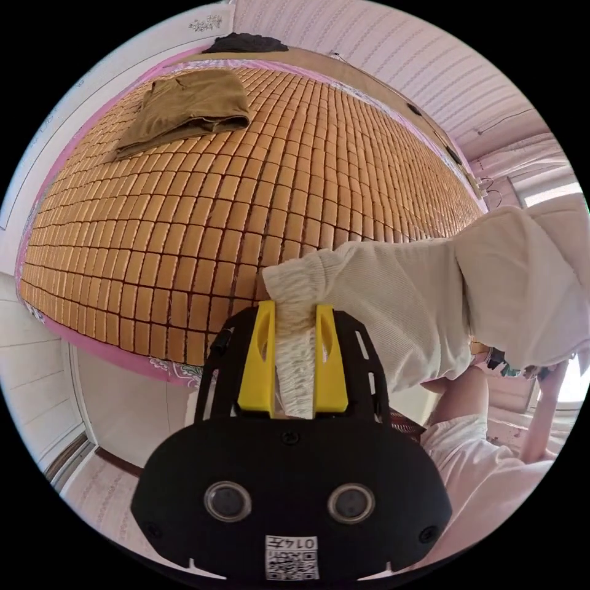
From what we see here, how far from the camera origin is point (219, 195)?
19.1cm

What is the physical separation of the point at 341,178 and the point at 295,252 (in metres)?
0.179

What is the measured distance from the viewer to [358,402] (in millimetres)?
60

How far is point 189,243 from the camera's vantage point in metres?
0.180

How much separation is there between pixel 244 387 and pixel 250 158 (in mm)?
296

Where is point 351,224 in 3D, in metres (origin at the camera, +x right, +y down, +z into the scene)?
(0.086, -0.121, 0.252)

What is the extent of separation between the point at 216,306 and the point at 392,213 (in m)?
0.357

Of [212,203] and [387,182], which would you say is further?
[387,182]

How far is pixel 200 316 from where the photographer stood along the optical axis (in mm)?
180

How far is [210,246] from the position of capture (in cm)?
18.8

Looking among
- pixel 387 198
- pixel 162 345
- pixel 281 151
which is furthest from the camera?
pixel 387 198

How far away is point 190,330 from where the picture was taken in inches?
6.93

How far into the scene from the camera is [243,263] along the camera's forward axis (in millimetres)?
199

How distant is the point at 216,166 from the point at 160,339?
0.246 metres

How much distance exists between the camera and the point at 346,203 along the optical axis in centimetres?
25.2

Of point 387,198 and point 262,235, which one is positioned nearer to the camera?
point 262,235

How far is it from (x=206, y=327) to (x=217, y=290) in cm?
4.5

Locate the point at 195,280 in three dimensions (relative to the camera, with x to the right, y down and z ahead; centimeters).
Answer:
(-11.9, -2.4, 18.1)

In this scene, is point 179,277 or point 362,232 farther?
point 362,232

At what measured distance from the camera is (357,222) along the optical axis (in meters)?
0.256

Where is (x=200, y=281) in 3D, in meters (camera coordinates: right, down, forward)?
(-0.114, -0.023, 0.182)

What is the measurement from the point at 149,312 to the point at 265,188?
0.728ft

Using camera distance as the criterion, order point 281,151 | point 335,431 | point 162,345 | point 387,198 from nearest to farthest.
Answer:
point 335,431 → point 162,345 → point 281,151 → point 387,198
